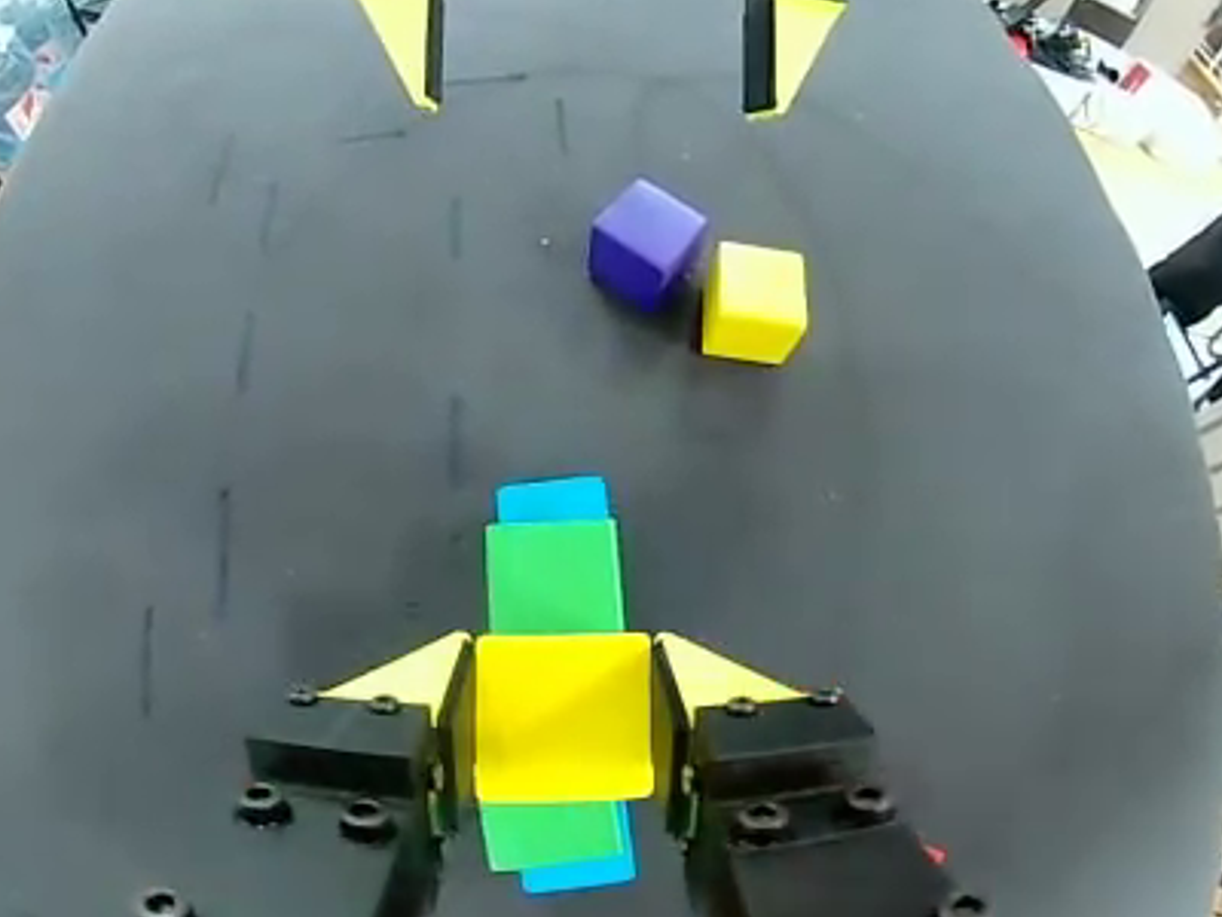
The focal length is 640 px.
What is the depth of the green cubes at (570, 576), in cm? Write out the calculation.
Physical size ≈ 2.9 cm
Endpoints: (490, 581), (618, 574)
Size in pixels = sqrt((618 - 490)^2 + (581 - 574)^2) = 128 px
Distance = focal length * physical size / size in pixels = 640 * 2.9 / 128 = 14.5 cm
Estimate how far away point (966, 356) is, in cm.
23.2
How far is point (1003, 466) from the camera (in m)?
0.213
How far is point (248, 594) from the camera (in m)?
0.193
